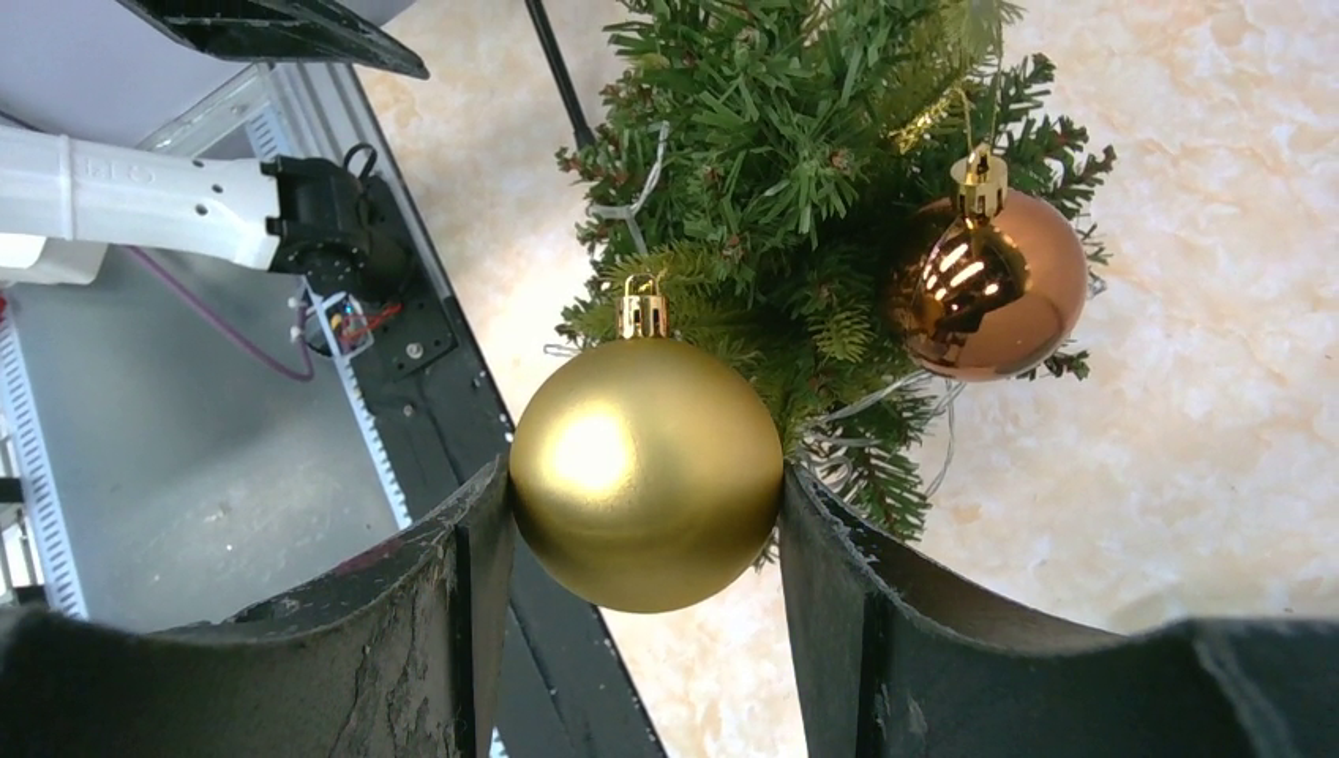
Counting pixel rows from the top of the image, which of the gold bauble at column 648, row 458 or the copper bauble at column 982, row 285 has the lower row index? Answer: the copper bauble
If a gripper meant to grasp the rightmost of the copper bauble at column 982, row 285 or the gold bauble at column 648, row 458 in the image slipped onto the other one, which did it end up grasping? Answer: the gold bauble
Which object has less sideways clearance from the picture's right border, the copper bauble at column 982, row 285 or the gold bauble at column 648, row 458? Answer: the copper bauble
